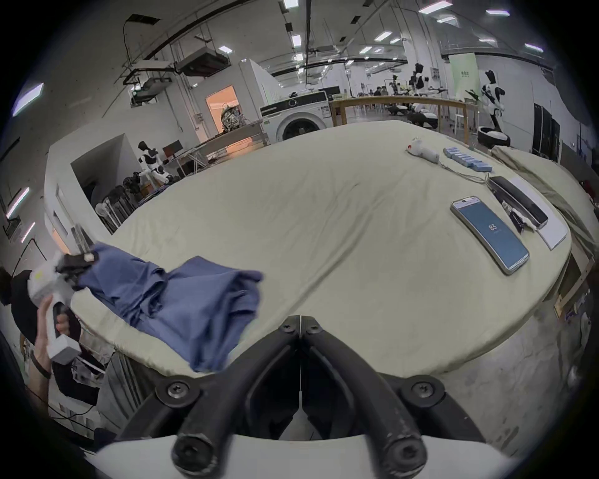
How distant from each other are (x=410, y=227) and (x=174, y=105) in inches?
288.59

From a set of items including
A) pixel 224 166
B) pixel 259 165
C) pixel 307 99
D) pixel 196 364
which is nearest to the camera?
pixel 196 364

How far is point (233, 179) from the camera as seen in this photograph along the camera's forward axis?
24.56 inches

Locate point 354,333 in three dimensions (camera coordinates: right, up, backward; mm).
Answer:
(54, -92, -153)

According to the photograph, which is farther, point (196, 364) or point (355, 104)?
point (355, 104)

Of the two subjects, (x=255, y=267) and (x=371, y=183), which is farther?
(x=371, y=183)

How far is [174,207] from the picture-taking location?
61.8 cm

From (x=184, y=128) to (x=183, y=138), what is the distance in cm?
37.1

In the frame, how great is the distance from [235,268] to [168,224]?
0.443 metres

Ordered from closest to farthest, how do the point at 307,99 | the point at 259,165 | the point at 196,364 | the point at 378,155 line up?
the point at 196,364 → the point at 378,155 → the point at 259,165 → the point at 307,99

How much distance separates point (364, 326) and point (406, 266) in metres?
0.088

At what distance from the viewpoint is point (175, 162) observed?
14.596ft

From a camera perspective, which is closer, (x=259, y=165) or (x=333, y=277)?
(x=333, y=277)

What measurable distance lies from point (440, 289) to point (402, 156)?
1.352 ft

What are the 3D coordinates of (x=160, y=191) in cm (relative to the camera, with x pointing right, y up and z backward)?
(-103.6, 35.8, -102.8)

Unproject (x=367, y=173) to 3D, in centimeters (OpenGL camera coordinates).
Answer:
(15.6, 15.2, -37.4)

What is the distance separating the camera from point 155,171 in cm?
289.8

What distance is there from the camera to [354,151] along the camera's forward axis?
1.691ft

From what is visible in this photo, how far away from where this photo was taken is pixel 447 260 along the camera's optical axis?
6.62 inches

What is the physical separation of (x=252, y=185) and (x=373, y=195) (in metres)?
0.363

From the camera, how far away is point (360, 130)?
755 millimetres

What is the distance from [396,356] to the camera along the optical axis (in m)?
0.123

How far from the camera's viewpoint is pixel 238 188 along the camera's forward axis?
52.5cm
